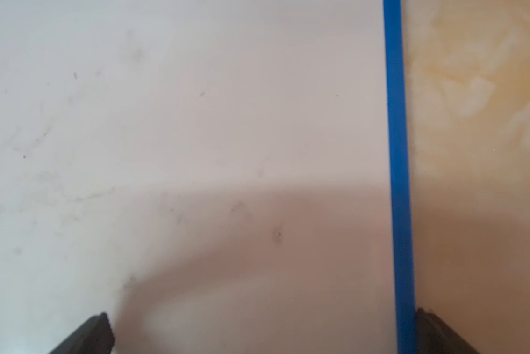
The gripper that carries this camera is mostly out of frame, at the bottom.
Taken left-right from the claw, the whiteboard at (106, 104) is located 5 cm left.
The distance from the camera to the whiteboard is 11 cm.
